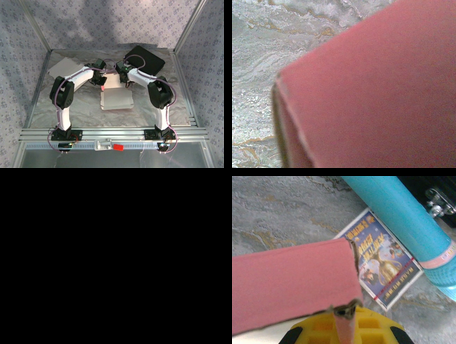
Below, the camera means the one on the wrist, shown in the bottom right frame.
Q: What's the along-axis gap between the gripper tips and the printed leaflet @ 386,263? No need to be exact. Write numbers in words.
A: five centimetres
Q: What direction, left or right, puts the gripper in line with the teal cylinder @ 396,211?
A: right
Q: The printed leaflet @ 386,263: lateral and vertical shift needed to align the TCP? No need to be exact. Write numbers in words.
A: right: four centimetres; up: one centimetre
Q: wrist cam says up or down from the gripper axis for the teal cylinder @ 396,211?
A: up
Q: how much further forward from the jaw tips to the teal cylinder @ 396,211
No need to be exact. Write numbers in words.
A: five centimetres
